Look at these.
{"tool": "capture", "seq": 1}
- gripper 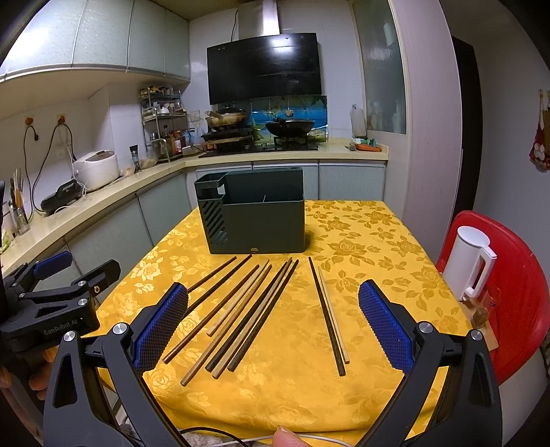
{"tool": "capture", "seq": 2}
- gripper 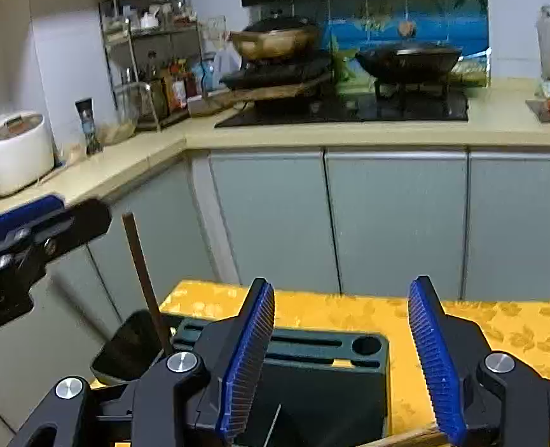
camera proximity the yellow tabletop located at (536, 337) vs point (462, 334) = point (462, 334)
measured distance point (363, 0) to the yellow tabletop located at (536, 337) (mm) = 1287
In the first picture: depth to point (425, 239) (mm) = 877
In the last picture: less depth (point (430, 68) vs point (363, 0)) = point (430, 68)
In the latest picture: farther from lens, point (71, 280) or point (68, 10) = point (68, 10)
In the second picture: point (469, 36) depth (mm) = 1137
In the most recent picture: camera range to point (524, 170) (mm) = 782
